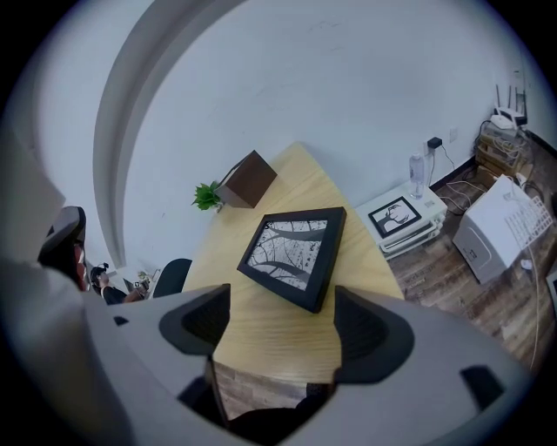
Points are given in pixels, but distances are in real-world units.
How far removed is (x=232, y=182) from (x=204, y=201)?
1.298 ft

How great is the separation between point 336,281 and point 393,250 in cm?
64.1

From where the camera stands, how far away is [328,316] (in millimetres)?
104

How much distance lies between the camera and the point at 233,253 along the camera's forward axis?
29.5 cm

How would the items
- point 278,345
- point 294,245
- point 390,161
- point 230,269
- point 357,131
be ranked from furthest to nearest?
1. point 390,161
2. point 357,131
3. point 230,269
4. point 294,245
5. point 278,345

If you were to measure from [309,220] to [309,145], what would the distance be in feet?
1.50

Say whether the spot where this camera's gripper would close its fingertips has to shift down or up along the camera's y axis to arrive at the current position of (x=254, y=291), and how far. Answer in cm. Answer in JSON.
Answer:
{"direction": "down", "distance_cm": 5.0}

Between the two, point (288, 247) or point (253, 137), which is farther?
point (253, 137)

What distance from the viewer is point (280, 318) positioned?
0.434ft

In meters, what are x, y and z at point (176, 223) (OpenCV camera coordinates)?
(-0.743, 0.003, 0.810)

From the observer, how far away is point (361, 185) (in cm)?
61.1

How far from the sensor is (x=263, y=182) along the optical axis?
362 millimetres

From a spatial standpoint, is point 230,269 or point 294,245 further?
point 230,269

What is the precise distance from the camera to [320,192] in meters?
0.21

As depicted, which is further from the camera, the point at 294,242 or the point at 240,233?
the point at 240,233

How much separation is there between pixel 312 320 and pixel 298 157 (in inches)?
15.24

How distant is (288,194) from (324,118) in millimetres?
404

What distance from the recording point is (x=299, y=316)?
12.1 centimetres

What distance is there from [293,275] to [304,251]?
32 millimetres

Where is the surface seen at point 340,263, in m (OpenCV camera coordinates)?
(0.065, 0.043, 0.128)

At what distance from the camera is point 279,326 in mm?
127

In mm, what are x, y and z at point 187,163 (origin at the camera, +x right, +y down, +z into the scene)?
(-444, -290, 531)

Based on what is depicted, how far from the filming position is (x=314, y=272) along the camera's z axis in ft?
0.43

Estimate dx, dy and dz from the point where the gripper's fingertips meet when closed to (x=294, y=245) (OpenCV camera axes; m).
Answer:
(0.028, -0.023, 0.067)

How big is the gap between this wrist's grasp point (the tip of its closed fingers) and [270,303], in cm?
7.0

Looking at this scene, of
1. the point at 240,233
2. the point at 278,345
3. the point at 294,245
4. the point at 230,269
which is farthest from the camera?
the point at 240,233

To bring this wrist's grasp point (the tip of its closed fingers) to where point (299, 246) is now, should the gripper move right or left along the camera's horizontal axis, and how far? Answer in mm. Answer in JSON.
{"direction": "right", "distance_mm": 33}
